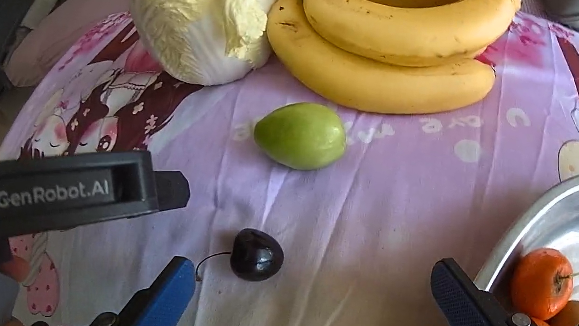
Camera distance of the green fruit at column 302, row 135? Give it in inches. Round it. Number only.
6

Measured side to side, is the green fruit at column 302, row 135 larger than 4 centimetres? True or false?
true

